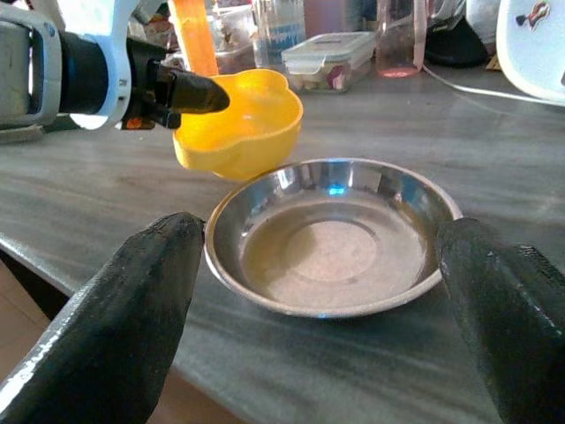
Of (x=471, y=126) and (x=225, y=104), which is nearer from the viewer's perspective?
(x=225, y=104)

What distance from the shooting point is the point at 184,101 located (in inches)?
10.28

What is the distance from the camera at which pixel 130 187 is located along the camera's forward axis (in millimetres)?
377

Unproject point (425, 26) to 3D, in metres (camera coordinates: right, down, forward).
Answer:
(0.223, -0.275, 0.539)

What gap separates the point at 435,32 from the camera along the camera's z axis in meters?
0.560

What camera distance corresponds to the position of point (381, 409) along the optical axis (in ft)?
0.520

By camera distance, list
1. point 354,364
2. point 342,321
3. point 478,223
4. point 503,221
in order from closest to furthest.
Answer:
point 478,223, point 354,364, point 342,321, point 503,221

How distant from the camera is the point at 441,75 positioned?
1.761 ft

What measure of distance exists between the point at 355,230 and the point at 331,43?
0.398 m

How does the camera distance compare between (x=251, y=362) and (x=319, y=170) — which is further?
(x=319, y=170)

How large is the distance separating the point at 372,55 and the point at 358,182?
382 mm

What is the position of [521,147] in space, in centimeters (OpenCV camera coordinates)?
(22.9, -5.7, 33.5)

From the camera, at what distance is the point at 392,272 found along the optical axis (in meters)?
0.218

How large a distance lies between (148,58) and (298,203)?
14.7cm

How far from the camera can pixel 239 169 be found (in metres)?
0.271

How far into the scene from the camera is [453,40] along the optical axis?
1.807 ft

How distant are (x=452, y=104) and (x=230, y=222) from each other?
34.0 centimetres

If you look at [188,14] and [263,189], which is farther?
[188,14]

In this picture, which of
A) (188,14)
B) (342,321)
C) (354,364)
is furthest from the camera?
(188,14)

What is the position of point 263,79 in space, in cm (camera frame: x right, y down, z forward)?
(-1.5, -11.7, 32.8)

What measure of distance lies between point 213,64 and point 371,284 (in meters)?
0.476

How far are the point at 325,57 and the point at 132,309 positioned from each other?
496 mm

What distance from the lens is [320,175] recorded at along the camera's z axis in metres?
0.291
